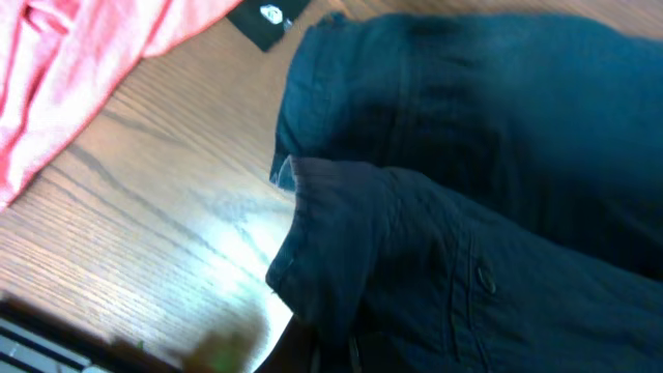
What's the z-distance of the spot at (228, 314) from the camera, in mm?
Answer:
Its depth is about 322 mm.
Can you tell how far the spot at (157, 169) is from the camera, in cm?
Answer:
Looks like 31.5 cm.
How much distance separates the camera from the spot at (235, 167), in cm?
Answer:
The depth is 31.9 cm.
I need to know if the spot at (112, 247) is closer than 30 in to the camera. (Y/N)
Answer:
Y
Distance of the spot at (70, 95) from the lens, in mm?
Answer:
292 mm or so.
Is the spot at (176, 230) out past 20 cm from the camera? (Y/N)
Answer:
Y
